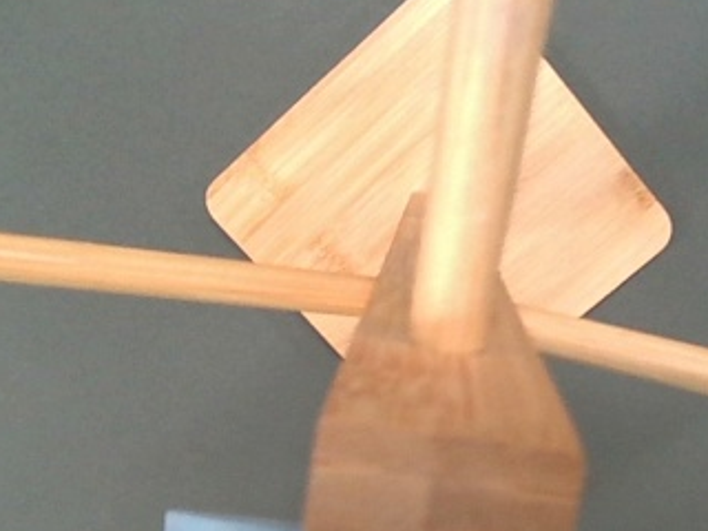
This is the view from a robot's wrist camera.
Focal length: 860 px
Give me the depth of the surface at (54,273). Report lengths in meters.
0.176 meters
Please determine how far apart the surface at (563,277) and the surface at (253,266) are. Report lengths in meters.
0.248 meters
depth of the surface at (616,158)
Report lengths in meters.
0.398 meters
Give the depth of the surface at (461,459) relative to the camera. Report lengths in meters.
0.076 meters
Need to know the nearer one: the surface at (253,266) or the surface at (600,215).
the surface at (253,266)
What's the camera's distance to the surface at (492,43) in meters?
0.087 meters
